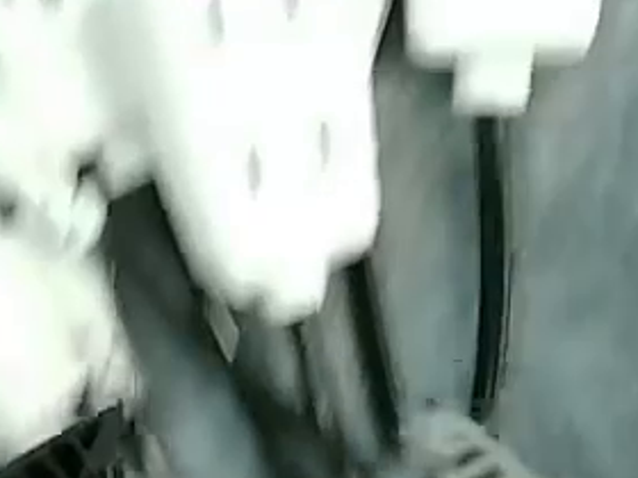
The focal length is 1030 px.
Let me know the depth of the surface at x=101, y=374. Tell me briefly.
The surface at x=101, y=374 has a depth from the camera of 0.177 metres.
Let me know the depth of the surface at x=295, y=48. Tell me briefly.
The surface at x=295, y=48 has a depth from the camera of 0.150 metres.
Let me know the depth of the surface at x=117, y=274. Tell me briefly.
The surface at x=117, y=274 has a depth from the camera of 0.183 metres.
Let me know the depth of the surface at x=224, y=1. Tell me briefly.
The surface at x=224, y=1 has a depth from the camera of 0.150 metres.
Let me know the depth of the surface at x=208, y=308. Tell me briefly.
The surface at x=208, y=308 has a depth from the camera of 0.183 metres.
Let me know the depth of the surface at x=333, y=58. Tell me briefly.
The surface at x=333, y=58 has a depth from the camera of 0.150 metres.
